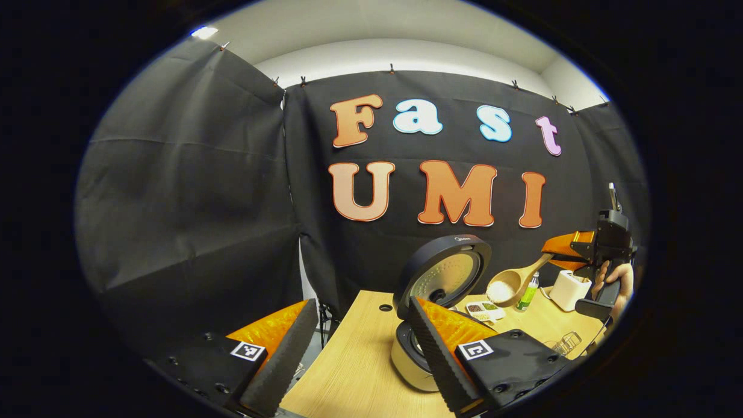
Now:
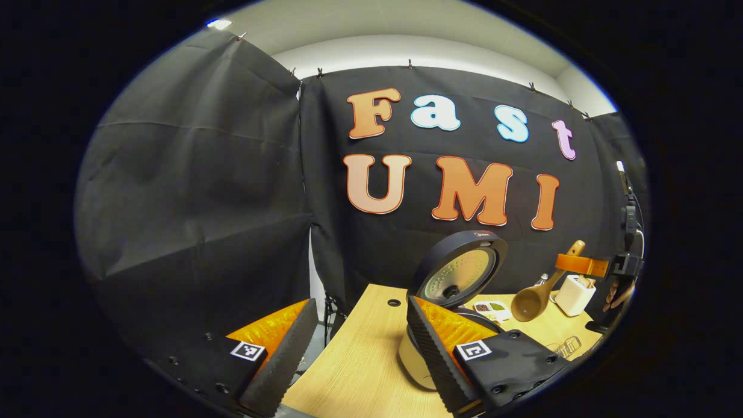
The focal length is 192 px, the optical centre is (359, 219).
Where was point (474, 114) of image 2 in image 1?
[456, 116]
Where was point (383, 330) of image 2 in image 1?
[375, 335]
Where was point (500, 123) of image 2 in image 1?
[482, 123]
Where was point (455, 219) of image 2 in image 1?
[441, 222]
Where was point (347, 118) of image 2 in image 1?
[331, 126]
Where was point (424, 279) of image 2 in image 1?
[407, 285]
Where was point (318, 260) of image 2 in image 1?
[309, 269]
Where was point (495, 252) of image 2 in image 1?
[479, 255]
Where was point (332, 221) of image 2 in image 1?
[320, 230]
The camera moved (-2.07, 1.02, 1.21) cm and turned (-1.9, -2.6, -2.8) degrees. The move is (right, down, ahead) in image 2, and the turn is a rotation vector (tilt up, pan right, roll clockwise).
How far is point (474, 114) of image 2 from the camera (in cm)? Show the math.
Same point in image 1: (456, 116)
Lens distortion: too large to triangulate
Depth by eye ≈ 66.0 cm
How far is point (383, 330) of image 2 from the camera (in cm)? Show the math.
Same point in image 1: (375, 335)
Lens distortion: too large to triangulate
Depth by eye ≈ 54.7 cm
